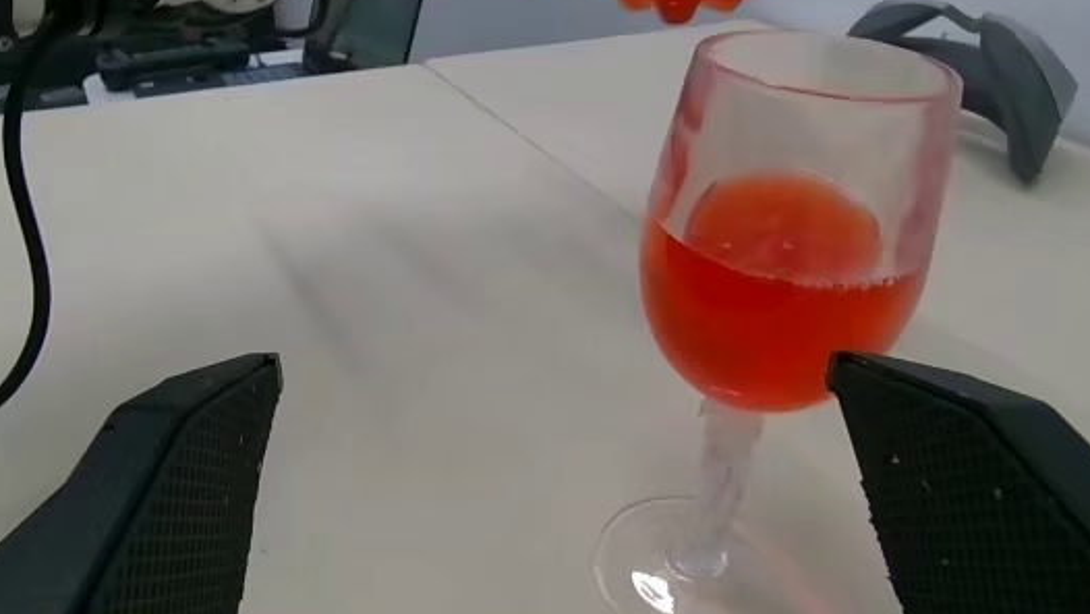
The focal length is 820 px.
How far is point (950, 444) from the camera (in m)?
0.08
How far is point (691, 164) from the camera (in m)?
0.18
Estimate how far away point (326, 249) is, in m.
0.44
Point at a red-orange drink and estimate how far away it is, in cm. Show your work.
Pixel: (767, 285)
Edges: (669, 357), (863, 207)
Span in the image = √((863 − 669)² + (357 − 207)²) = 245 px
True span ≈ 5.7 cm
Distance from the camera = focal length × true span / span in the image = 820 × 5.7 / 245 = 19.1 cm
